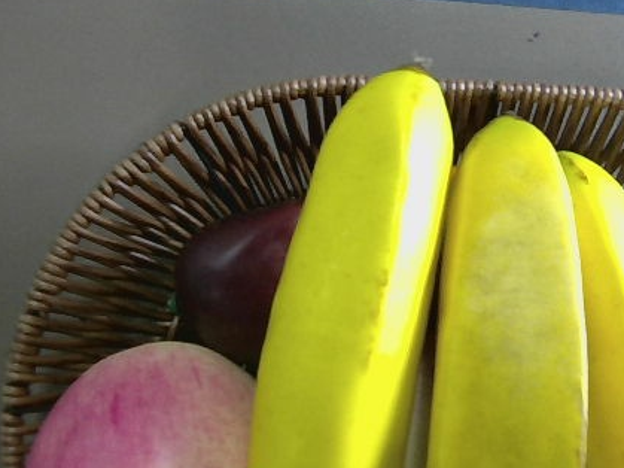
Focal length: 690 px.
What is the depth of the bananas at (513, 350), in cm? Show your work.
Actual size: about 3.8 cm
Edges: (436, 346), (588, 355)
Apparent size = sqrt((588 - 436)^2 + (355 - 346)^2) = 152 px
Depth = focal length * actual size / apparent size = 690 * 3.8 / 152 = 17.2 cm
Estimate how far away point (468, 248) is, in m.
0.185
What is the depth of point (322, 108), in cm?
24.4
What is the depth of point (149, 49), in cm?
28.5
